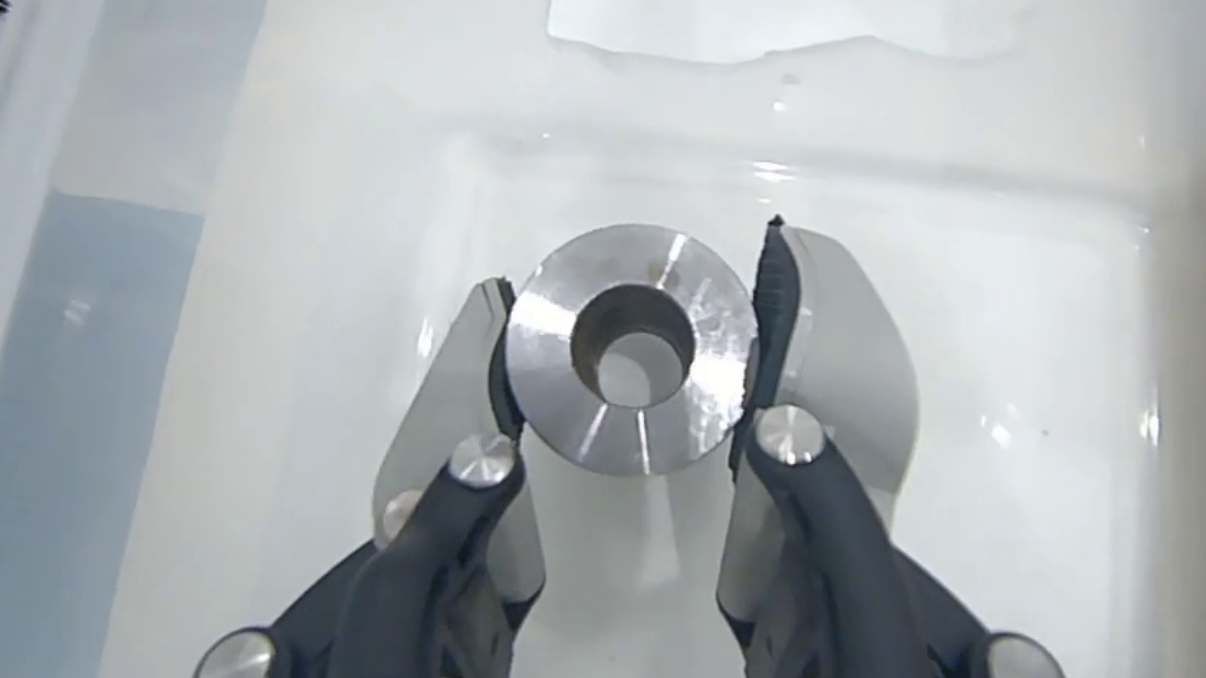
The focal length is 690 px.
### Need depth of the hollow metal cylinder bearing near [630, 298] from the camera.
4.4 inches

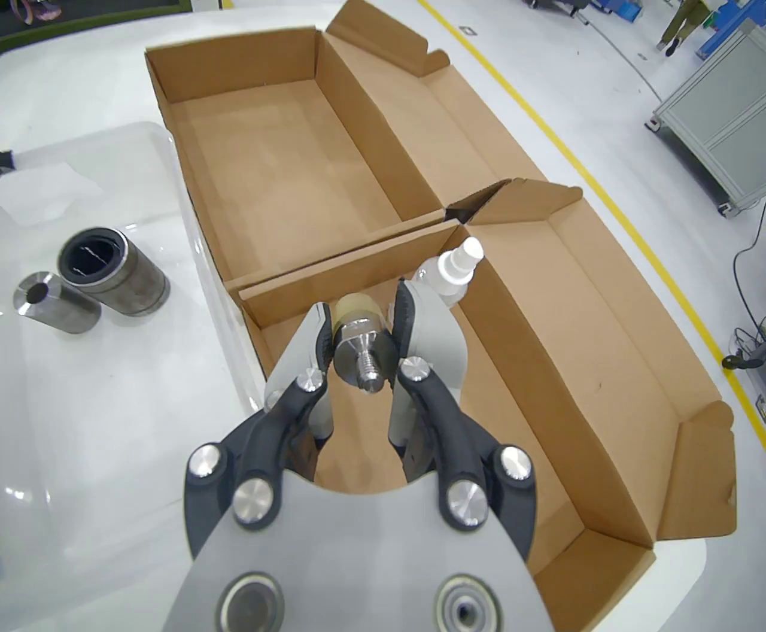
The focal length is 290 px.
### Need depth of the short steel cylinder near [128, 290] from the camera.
8.8 inches

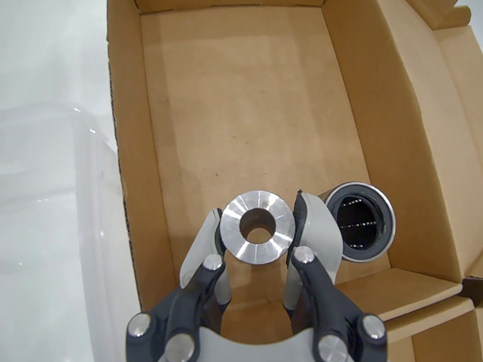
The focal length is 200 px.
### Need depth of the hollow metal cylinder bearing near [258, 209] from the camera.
4.3 inches

